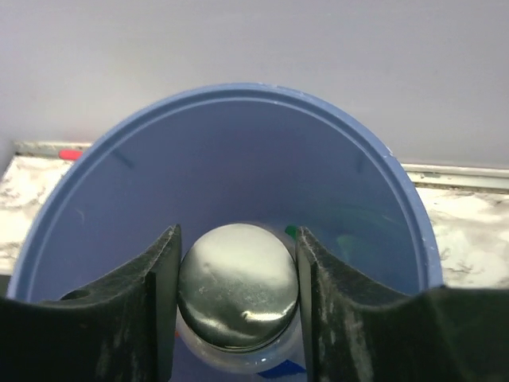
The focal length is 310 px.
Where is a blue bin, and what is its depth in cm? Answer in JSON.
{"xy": [212, 157], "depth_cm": 24.2}
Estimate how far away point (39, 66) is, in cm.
42.3
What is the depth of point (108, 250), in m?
0.236
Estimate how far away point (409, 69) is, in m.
0.307
